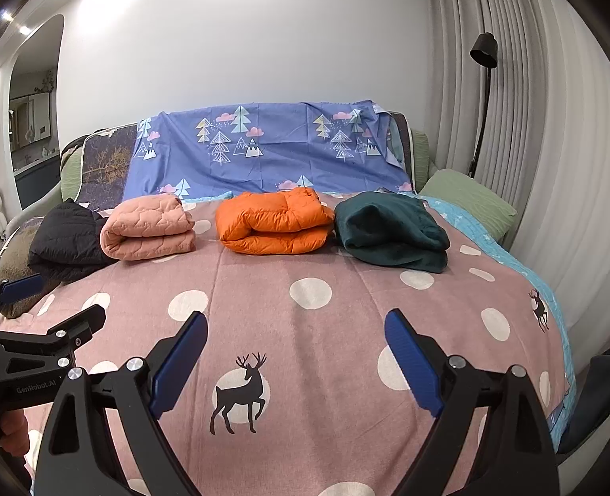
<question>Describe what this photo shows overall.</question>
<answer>A row of folded, soft garments or fabric items in black, pink, orange and dark green sits on a surface covered with a dusty pink cloth with pale dots and deer. A blue cloth printed with trees hangs behind them, with pale curtains and a black lamp to the right. Black gripper parts with blue pads reach in from the bottom and left.</answer>
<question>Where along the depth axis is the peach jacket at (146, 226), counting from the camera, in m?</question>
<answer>0.422 m</answer>
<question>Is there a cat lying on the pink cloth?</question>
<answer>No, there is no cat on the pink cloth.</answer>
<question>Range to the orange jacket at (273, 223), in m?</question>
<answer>0.469 m</answer>
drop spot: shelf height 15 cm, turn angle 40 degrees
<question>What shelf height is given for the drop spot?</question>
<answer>The shelf height given is 15 cm.</answer>
